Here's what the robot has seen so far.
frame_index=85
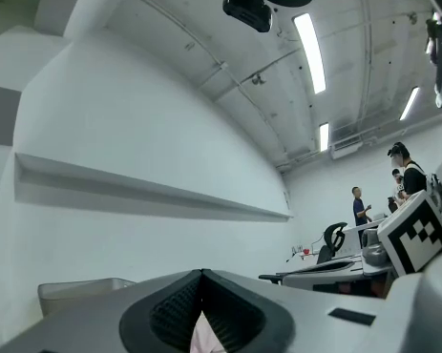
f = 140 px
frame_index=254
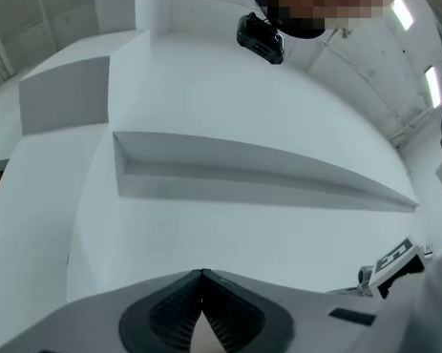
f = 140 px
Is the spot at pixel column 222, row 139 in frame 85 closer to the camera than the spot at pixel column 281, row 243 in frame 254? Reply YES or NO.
NO

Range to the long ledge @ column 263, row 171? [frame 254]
63 centimetres

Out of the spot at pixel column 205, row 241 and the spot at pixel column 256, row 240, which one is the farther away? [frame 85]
the spot at pixel column 256, row 240

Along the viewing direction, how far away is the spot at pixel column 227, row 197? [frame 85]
130 centimetres

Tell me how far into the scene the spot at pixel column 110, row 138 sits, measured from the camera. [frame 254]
35 centimetres

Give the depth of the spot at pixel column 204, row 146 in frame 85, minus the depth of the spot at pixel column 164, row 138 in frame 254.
91 centimetres

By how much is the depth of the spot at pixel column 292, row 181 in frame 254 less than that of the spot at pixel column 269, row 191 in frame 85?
198 centimetres

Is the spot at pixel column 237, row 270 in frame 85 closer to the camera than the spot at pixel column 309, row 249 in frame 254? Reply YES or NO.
NO

